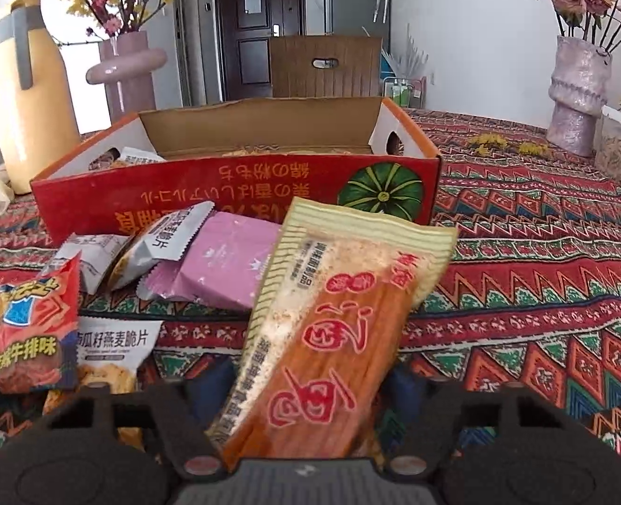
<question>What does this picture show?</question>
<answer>A gripper is at a packaged snack on a table with a patterned cloth, with more snack packets and an open red cardboard box behind it.</answer>
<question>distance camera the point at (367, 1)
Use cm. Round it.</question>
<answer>roughly 241cm</answer>
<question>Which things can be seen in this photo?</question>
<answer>A gripper, several snack packets, a red cardboard box, vases of flowers, a yellow jug-like container, a chair and a patterned tablecloth are in view.</answer>
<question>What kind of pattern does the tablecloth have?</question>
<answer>Colourful zigzags, triangles and diamonds</answer>
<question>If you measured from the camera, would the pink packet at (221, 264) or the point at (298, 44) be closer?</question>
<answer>the pink packet at (221, 264)</answer>
